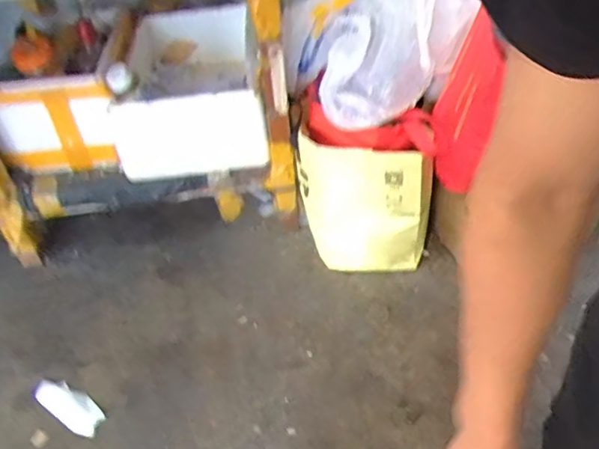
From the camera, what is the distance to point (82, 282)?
1.045 metres

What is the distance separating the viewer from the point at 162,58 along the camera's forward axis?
3.737ft

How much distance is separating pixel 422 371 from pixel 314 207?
334 millimetres

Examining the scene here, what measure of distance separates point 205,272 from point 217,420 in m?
0.319

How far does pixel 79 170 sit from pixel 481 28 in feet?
2.379

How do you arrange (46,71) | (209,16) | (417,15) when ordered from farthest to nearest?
(209,16) > (46,71) > (417,15)

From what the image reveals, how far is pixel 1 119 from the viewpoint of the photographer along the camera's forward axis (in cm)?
157.5

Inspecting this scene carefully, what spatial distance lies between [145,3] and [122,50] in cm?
12.3

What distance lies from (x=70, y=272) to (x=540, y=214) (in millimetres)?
936

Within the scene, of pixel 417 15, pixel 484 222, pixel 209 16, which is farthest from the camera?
pixel 209 16

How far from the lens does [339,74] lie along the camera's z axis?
85.8cm

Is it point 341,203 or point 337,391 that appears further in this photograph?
point 341,203

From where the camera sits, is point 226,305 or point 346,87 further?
point 226,305

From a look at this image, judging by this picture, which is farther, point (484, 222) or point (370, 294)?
point (370, 294)

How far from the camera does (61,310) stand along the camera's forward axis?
0.980 meters

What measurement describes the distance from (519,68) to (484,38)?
0.425 meters

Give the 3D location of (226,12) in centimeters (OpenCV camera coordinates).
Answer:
(-15.9, -46.1, 120.5)

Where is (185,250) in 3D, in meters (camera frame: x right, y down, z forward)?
(-0.229, 0.052, 1.115)

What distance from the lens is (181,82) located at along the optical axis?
1.160 meters

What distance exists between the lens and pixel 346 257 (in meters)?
1.007

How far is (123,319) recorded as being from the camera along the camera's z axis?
96.6cm

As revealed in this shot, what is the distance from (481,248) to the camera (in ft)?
1.253

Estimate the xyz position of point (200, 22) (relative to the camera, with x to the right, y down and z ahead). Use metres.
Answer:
(-0.209, -0.426, 1.171)
